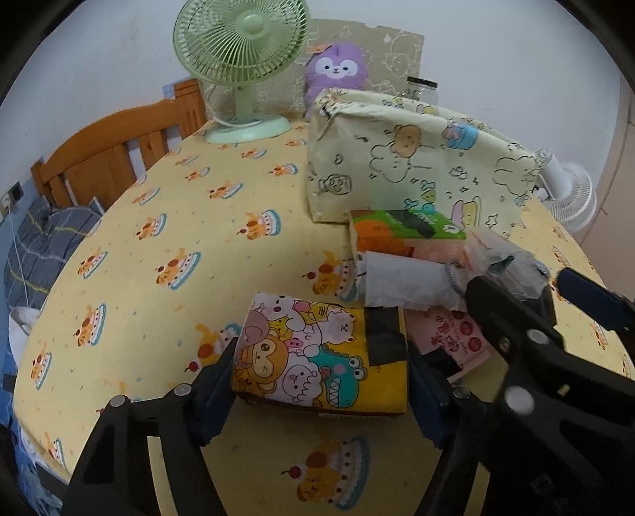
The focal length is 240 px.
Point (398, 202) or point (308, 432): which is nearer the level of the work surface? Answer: point (308, 432)
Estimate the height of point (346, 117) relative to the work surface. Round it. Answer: about 9 cm
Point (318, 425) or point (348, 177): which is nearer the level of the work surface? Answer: point (318, 425)
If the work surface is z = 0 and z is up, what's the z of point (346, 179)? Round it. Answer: about 5 cm
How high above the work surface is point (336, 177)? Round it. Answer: about 5 cm
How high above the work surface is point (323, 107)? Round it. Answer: about 10 cm
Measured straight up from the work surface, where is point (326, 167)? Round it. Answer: about 5 cm
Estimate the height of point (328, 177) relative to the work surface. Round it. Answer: about 5 cm
